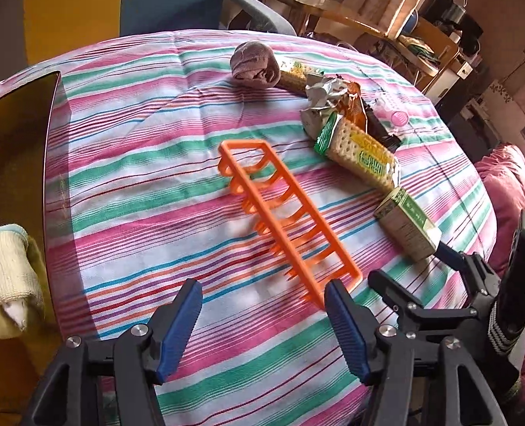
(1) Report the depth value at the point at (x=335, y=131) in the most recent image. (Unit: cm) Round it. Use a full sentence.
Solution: Measured from the camera, the point at (x=335, y=131) in the most recent image is 21 centimeters away.
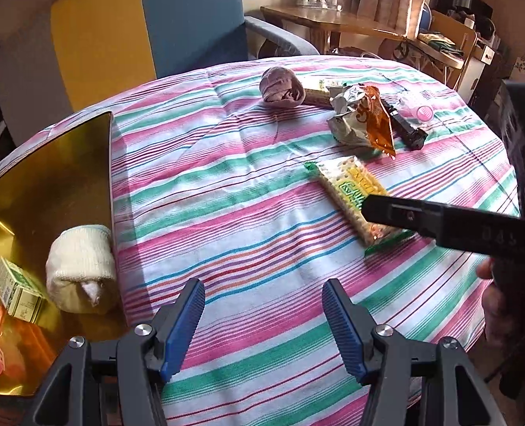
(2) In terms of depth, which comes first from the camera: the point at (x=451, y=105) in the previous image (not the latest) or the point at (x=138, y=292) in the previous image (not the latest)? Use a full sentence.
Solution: Depth-wise, of the point at (x=451, y=105) in the previous image (not the latest) and the point at (x=138, y=292) in the previous image (not the latest), the nearer is the point at (x=138, y=292) in the previous image (not the latest).
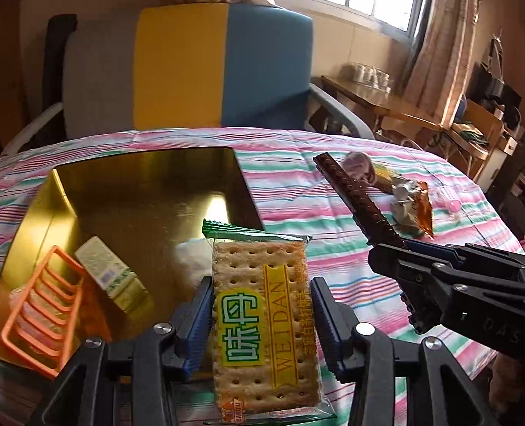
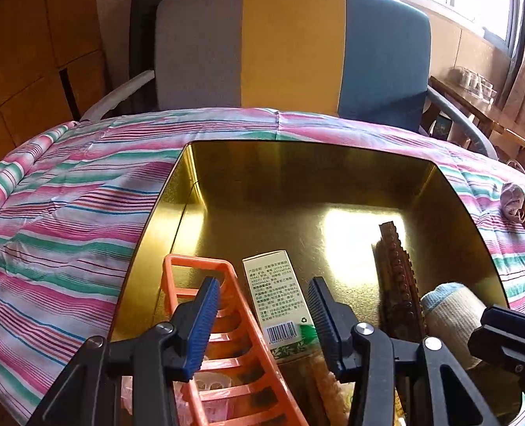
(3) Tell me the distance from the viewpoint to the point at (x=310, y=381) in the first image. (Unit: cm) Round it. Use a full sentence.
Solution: Judging by eye, the point at (x=310, y=381) in the first image is 13 centimeters from the camera.
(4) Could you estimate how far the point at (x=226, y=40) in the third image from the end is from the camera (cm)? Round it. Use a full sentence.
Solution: The distance from the camera to the point at (x=226, y=40) in the third image from the end is 75 centimeters.
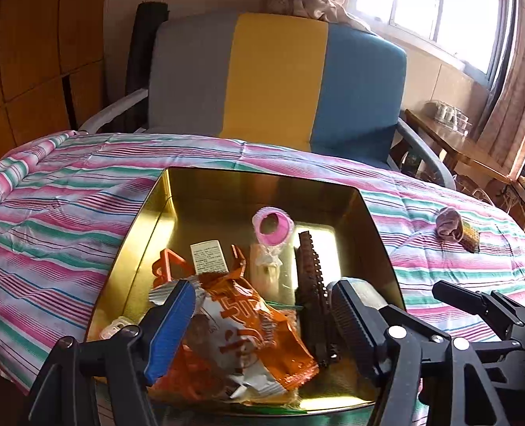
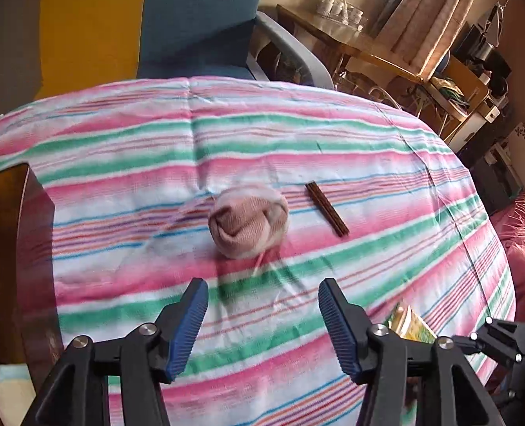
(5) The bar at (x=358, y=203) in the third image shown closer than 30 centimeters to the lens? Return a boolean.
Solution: true
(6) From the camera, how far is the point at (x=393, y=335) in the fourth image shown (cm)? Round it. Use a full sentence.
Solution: The scene depth at the point at (x=393, y=335) in the fourth image shown is 14 centimeters.
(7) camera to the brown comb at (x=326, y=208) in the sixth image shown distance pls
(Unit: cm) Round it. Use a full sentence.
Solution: From where the picture was taken, the brown comb at (x=326, y=208) in the sixth image shown is about 23 centimeters away.
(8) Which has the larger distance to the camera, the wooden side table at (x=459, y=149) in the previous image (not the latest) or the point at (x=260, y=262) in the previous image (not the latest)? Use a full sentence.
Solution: Between the wooden side table at (x=459, y=149) in the previous image (not the latest) and the point at (x=260, y=262) in the previous image (not the latest), the greater distance from the camera belongs to the wooden side table at (x=459, y=149) in the previous image (not the latest).
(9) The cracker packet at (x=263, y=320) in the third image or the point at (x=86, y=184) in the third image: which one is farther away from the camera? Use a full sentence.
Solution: Comparing how far the cracker packet at (x=263, y=320) in the third image and the point at (x=86, y=184) in the third image are from the camera, the farther is the point at (x=86, y=184) in the third image.
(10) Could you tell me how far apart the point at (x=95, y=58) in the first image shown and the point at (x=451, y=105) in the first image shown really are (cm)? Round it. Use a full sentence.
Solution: The distance from the point at (x=95, y=58) in the first image shown to the point at (x=451, y=105) in the first image shown is 249 centimeters.
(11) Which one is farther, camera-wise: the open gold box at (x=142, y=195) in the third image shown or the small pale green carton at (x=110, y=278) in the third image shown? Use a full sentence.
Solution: Comparing the small pale green carton at (x=110, y=278) in the third image shown and the open gold box at (x=142, y=195) in the third image shown, the more distant object is the open gold box.
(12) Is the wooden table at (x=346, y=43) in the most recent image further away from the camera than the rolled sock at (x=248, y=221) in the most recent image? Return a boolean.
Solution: true
